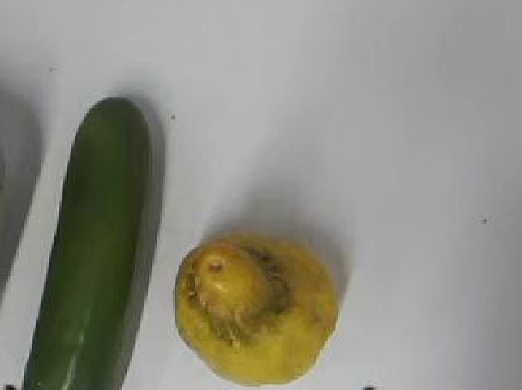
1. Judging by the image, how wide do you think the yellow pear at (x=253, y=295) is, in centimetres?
Around 7.0 centimetres across.
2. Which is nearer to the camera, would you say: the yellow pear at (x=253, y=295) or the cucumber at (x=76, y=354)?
That's the yellow pear.
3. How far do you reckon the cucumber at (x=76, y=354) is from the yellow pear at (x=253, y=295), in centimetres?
Roughly 9.7 centimetres.
